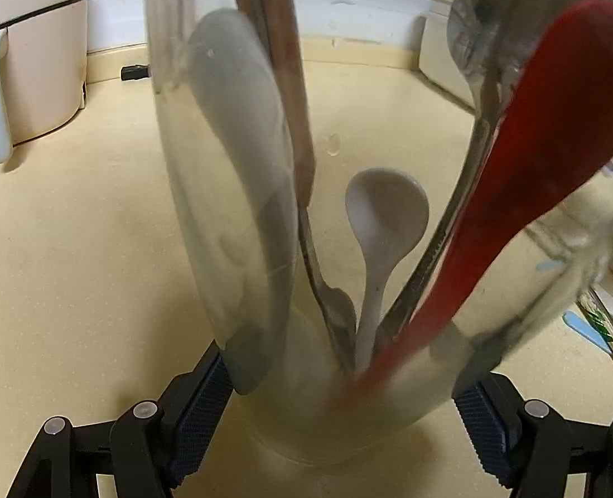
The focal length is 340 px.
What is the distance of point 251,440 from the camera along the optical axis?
4.82 inches

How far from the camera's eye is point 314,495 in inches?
4.27

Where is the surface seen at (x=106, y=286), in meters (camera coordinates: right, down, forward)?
(-0.110, 0.020, 0.164)

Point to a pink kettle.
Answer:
(22, 55)

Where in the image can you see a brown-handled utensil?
[270, 12]

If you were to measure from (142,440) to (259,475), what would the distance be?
69mm

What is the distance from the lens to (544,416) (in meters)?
0.062

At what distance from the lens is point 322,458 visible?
12.0cm

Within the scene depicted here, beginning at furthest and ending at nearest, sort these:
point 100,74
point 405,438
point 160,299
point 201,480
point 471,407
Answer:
point 100,74
point 160,299
point 405,438
point 201,480
point 471,407

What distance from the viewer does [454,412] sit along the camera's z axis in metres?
0.136

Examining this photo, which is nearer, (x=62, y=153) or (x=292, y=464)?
(x=292, y=464)

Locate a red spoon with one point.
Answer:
[549, 150]

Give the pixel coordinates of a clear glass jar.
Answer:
(215,162)

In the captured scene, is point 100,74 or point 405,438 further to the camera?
point 100,74

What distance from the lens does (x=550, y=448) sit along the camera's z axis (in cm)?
5.1

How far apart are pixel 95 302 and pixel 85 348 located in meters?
0.028

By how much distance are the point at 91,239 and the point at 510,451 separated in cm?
22.8

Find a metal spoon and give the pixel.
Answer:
(483, 39)

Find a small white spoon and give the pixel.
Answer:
[385,217]

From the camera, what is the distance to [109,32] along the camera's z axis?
335 mm

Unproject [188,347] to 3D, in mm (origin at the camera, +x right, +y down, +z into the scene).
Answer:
(-55, 45, 149)

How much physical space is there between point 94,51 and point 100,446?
1.589 ft

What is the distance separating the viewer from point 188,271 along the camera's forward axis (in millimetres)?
180
